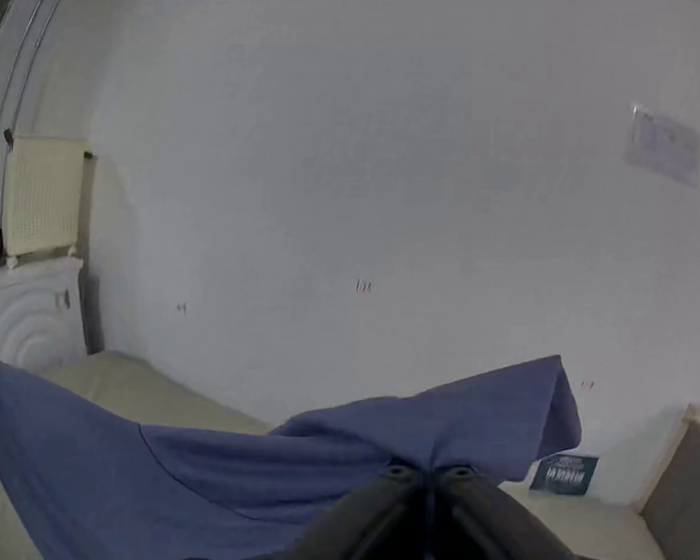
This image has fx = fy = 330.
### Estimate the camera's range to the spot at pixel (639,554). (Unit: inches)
Its depth is about 14.5in.

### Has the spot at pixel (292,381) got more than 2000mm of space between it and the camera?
nope

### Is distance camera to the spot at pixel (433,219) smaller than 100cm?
yep

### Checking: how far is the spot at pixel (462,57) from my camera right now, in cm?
It's about 65.4cm away.

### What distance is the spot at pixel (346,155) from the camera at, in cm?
The spot at pixel (346,155) sits about 78.6cm away.

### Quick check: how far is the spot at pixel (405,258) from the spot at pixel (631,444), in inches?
~32.0in

